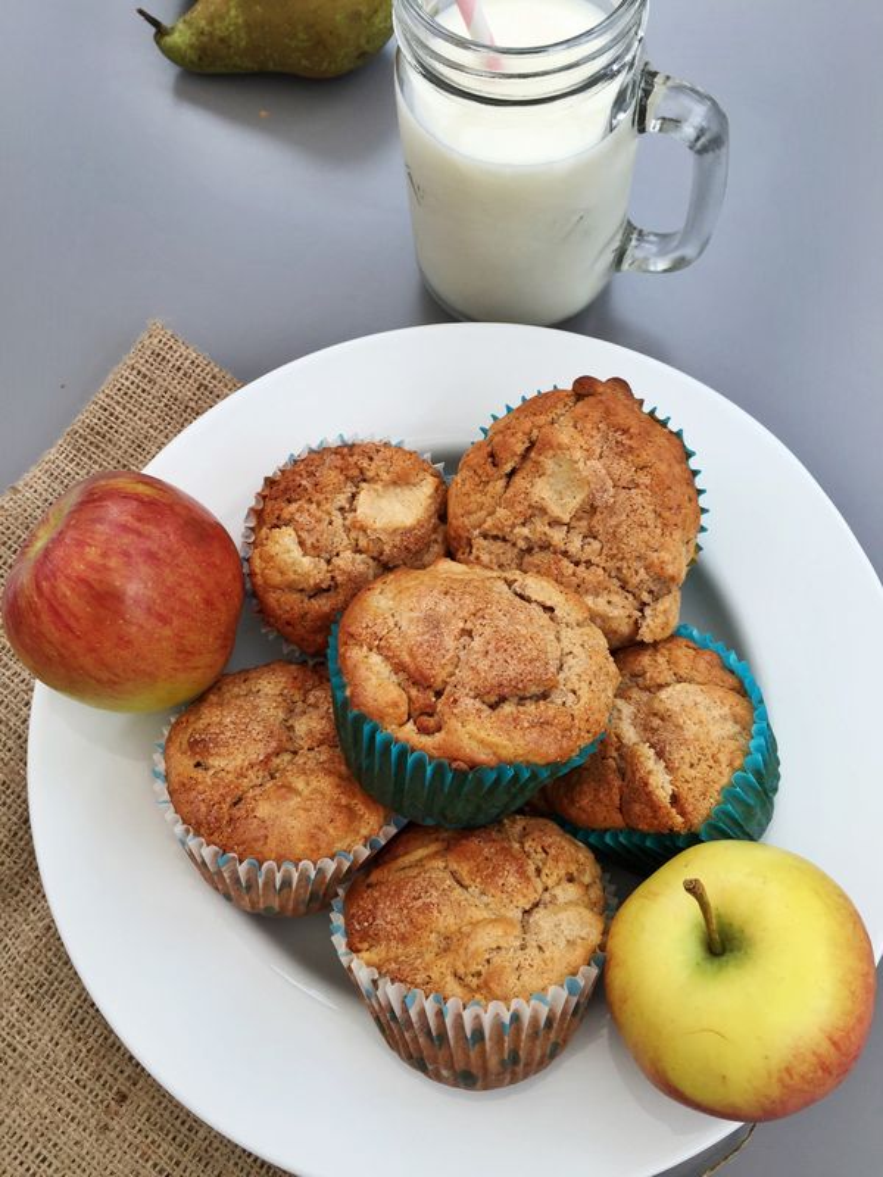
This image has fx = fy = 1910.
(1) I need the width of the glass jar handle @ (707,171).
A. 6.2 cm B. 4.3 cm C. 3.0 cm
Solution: C
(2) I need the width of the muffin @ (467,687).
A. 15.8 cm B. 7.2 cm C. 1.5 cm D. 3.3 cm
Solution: B
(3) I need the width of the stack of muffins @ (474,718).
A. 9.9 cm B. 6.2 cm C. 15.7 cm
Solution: C
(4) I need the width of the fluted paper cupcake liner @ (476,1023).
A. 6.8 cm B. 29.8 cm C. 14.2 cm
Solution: A
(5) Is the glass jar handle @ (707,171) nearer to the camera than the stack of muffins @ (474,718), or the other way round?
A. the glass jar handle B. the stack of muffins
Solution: B
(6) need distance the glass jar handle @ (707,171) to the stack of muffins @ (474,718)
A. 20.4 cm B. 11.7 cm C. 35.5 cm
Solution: A
